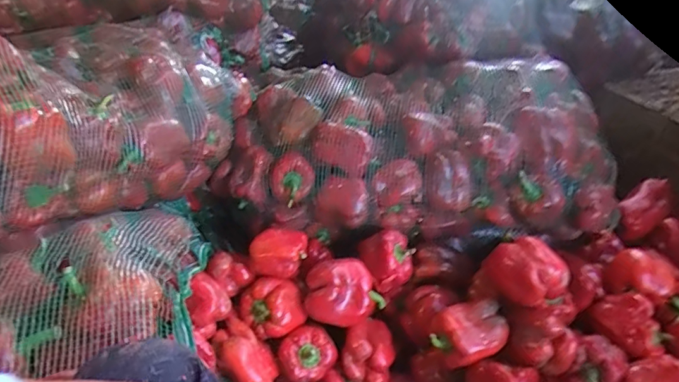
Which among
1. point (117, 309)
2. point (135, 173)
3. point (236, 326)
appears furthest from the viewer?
point (135, 173)

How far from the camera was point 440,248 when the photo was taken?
0.875 m

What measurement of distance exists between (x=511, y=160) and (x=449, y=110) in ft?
0.592

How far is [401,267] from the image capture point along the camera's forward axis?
799mm

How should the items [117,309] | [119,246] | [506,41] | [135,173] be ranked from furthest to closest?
[506,41] → [135,173] → [119,246] → [117,309]

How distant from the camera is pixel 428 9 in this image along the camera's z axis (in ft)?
3.846

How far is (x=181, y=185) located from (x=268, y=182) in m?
0.176

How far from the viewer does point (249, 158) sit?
0.999 metres

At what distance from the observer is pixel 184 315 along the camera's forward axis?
1.942ft

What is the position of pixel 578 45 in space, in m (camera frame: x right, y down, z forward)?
(0.621, -0.379, 1.212)

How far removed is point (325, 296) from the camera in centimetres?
71.8

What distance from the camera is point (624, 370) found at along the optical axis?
0.656m

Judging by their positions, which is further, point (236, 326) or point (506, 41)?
point (506, 41)

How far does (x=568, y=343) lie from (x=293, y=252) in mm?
425

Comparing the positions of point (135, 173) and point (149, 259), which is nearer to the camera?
point (149, 259)

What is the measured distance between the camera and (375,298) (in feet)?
2.513

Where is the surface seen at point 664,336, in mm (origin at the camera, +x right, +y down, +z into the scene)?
(532, 239, 764)

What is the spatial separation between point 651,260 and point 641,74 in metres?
0.688

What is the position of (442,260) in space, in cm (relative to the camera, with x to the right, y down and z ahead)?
(18.7, 12.5, 84.3)

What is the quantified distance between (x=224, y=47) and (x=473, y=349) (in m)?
1.493

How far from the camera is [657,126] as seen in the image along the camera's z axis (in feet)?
3.572

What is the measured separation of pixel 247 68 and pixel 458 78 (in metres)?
1.089

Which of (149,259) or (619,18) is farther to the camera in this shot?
(619,18)
